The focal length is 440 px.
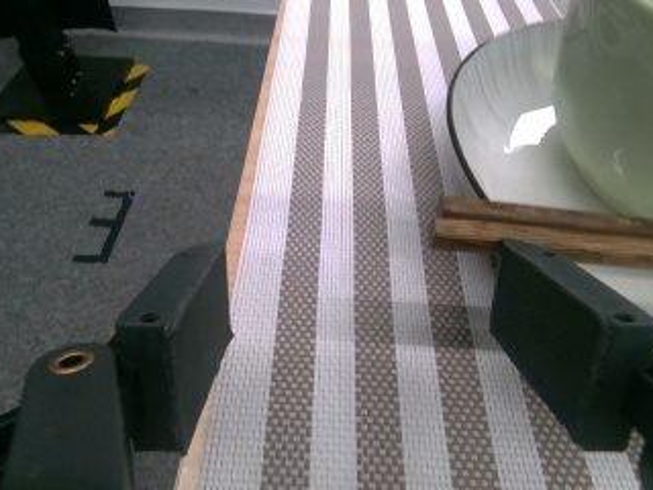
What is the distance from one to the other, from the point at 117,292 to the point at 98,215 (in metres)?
0.21

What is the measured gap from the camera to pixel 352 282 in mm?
137

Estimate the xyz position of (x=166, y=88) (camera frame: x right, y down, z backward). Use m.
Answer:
(-0.445, -0.433, -1.213)

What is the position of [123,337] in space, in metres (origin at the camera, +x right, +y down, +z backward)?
(-0.029, 0.013, -0.063)

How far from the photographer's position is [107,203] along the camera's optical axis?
94.6 cm

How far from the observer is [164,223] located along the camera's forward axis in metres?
0.92

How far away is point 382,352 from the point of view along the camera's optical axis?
0.406 ft

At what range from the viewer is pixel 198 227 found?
0.92 metres

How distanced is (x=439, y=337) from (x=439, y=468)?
3.5cm

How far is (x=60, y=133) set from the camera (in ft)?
3.54

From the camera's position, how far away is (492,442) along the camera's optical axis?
0.11m

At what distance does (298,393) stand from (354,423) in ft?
0.05

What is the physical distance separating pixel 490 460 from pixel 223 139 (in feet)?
3.53

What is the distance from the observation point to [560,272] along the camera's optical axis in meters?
0.08

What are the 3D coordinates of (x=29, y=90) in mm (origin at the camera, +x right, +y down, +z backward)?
(-803, -416, -1166)

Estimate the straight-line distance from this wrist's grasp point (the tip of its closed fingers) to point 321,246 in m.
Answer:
0.03

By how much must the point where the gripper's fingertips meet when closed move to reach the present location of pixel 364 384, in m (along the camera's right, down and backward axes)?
(0.003, 0.030, -0.004)

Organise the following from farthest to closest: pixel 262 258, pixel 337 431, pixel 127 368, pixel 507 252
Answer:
pixel 262 258 → pixel 337 431 → pixel 507 252 → pixel 127 368

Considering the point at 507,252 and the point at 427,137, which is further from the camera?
the point at 427,137

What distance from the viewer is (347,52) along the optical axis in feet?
0.73

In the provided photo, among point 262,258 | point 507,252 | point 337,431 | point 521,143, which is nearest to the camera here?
point 507,252

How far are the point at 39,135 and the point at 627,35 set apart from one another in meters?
1.26

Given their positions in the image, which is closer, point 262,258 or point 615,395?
point 615,395

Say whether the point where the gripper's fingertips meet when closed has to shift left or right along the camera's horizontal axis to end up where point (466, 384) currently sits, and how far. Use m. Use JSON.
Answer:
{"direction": "right", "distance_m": 0.031}

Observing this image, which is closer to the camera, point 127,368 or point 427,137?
point 127,368

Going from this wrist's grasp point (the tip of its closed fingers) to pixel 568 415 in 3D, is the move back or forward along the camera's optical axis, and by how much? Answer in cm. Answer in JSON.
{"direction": "back", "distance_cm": 4.2}
